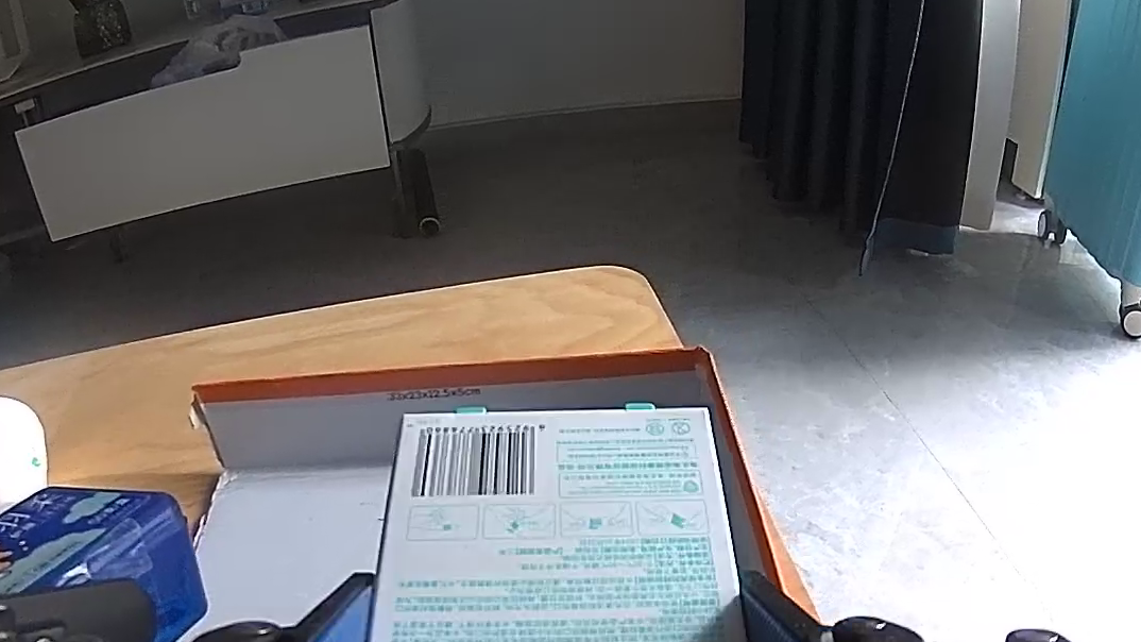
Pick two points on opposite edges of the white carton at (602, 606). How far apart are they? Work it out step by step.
Physical size ≈ 5.8 cm
Endpoints: (376, 606), (740, 607)
Apparent size = √((740 - 376)² + (607 - 606)²) = 364 px
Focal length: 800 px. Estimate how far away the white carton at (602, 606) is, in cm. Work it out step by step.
Distance from the camera = focal length × physical size / apparent size = 800 × 5.8 / 364 = 12.7 cm
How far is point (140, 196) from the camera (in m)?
1.09
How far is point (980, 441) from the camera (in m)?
0.86
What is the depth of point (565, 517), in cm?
13.6
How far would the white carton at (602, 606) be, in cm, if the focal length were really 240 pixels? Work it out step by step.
Distance from the camera = focal length × physical size / apparent size = 240 × 5.8 / 364 = 3.8 cm
